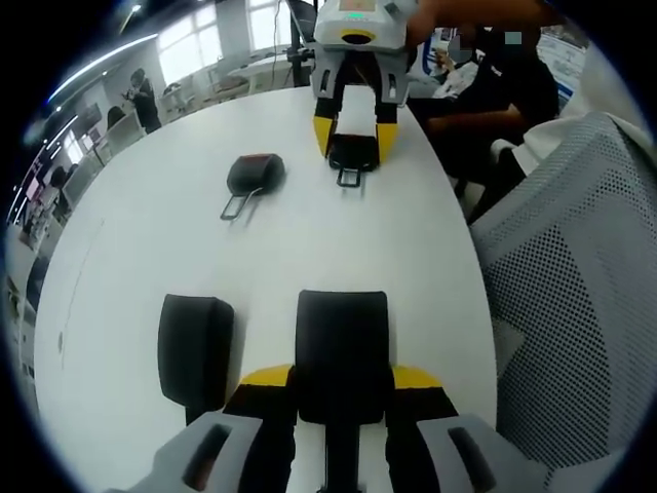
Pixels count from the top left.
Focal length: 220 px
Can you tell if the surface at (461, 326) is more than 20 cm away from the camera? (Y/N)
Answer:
N
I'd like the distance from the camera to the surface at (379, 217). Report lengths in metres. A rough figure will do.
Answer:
0.19 m
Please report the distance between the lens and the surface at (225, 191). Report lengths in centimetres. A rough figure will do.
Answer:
21 cm
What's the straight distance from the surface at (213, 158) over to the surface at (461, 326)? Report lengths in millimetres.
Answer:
349 mm
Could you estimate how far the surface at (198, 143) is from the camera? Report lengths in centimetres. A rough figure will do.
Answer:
29 cm
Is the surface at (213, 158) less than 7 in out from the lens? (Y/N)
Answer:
N
